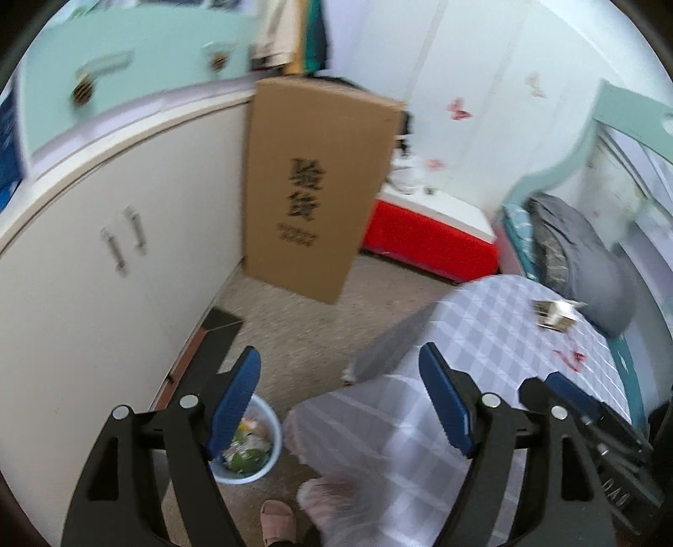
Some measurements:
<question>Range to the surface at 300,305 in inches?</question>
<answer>43.1 inches.</answer>
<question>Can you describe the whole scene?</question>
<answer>A black gripper with blue pads reaches into a small bedroom, where a bed with a pale green frame is covered by a grey and white checked cloth. White cabinets line the left side, and a tall cardboard box printed with dark characters stands near a low red and white piece of furniture. A round, light-coloured container with assorted items in it sits on the floor, near a foot in a pink slipper.</answer>
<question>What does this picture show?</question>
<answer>It shows a bedroom seen past a black gripper, with a checked cloth over a bed, a tall cardboard box and white cabinets.</answer>
